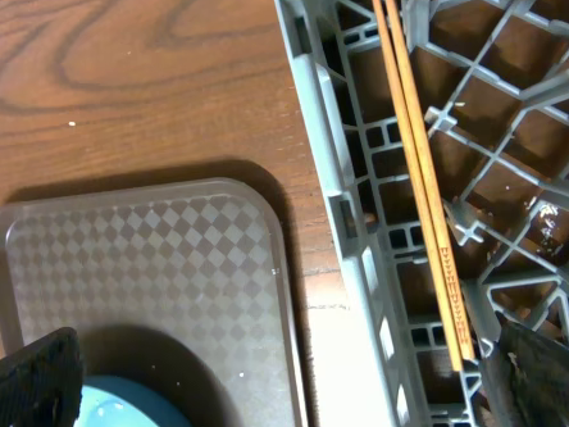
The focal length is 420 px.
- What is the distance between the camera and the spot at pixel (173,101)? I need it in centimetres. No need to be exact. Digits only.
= 32
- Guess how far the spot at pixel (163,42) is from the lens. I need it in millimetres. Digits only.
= 317
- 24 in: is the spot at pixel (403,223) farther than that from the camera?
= No.
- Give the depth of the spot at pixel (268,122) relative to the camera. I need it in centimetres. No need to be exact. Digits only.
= 30
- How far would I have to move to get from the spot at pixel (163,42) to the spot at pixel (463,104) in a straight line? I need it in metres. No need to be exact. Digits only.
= 0.22
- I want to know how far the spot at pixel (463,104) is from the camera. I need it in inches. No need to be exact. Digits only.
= 10
